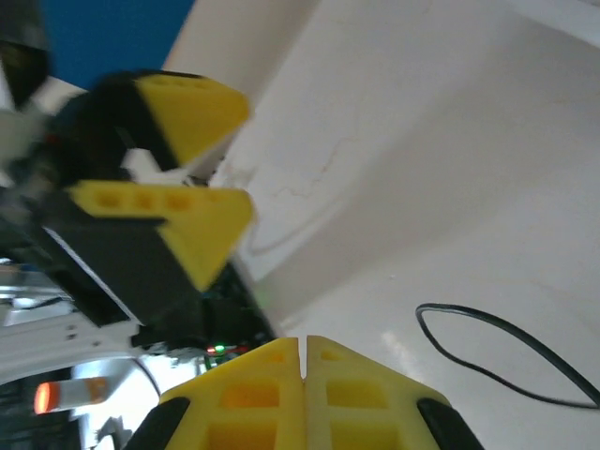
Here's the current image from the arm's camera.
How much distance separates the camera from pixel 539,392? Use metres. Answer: 0.274 m
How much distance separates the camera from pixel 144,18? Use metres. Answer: 0.496 m
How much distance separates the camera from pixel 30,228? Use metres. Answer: 0.123 m
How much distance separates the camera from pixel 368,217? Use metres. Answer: 0.406 m
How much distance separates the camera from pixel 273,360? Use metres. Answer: 0.080 m
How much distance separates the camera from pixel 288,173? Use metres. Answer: 0.508 m
